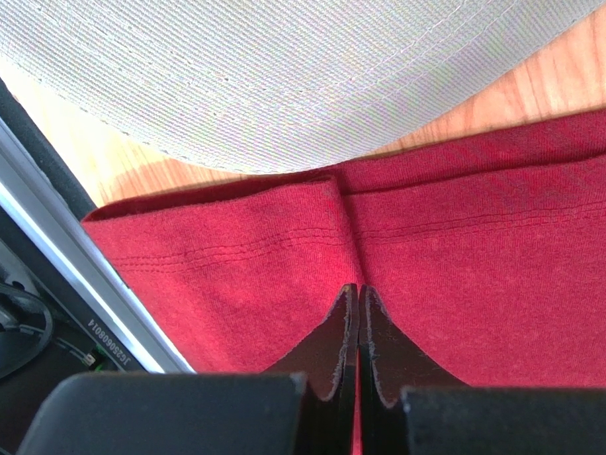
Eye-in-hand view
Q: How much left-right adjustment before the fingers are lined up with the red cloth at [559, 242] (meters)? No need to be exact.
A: right: 0.07
